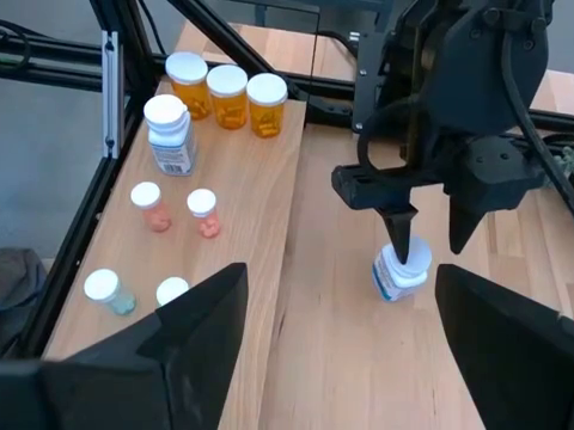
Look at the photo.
Is a left pan the correct fix for the white bottle located at (x=165, y=111) being off-centre?
(a) no (b) yes
Answer:
b
Would turning the camera to the left make the white bottle located at (x=165, y=111) drift toward the edge of the frame?
(a) no (b) yes
Answer:
a
